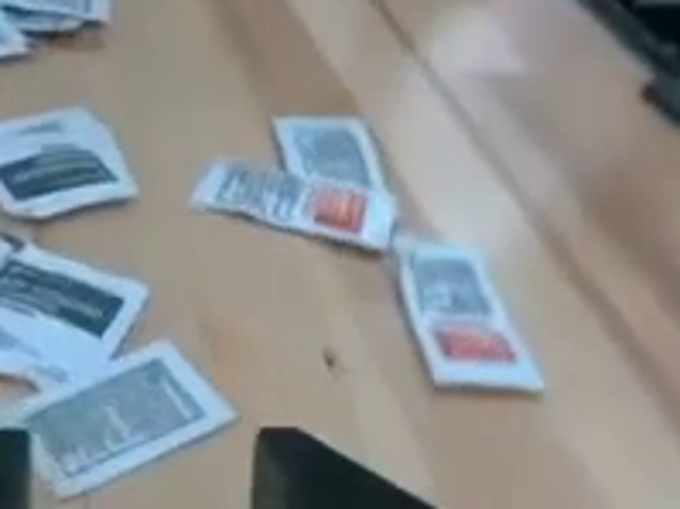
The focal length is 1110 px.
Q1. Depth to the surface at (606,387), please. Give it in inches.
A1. 13.4

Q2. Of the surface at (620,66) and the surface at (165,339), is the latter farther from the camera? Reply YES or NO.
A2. NO.

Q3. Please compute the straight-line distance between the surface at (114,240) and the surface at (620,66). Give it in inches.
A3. 10.3

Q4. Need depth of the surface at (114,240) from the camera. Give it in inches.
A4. 13.3

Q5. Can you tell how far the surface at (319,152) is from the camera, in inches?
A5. 15.8

